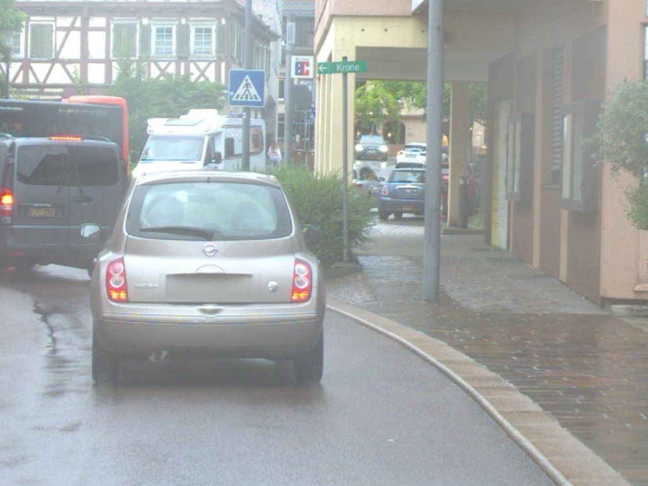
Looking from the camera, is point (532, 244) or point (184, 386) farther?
point (532, 244)

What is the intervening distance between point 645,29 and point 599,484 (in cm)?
1357

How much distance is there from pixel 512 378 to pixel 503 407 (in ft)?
6.11

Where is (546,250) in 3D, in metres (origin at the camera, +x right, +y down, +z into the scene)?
(3.05, 0.11, 30.65)

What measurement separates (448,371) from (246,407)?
3053 mm

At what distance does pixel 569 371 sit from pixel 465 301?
8.38 metres

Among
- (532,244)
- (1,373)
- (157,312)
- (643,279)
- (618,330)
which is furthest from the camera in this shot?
(532,244)

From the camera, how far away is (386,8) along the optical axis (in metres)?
32.6

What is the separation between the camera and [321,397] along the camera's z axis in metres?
15.2

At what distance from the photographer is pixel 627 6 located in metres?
23.6

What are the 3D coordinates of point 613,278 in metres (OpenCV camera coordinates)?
(3.14, 0.38, 24.34)

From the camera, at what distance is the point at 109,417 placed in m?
15.0

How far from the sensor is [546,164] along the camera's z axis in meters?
30.3

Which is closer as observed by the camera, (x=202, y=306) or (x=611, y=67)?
(x=202, y=306)

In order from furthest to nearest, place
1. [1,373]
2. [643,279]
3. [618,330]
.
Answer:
[643,279]
[618,330]
[1,373]

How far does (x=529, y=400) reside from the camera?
573 inches

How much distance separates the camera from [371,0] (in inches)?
1283

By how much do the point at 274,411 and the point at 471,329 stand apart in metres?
6.54

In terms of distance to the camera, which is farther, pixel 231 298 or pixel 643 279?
pixel 643 279

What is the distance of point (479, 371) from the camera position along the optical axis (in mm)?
16723

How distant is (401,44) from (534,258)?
12.0ft

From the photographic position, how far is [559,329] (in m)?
21.5

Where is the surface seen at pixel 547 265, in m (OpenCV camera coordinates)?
(3.03, 0.31, 30.42)
